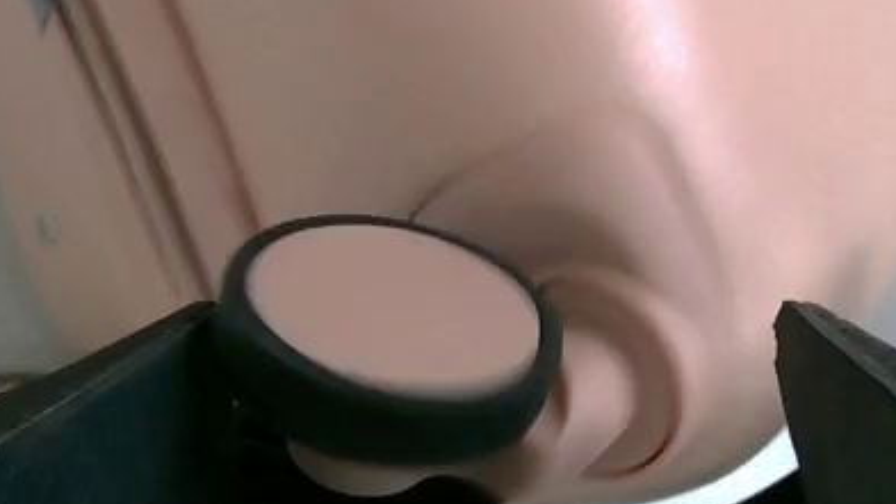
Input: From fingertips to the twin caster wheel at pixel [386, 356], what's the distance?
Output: 26 mm.
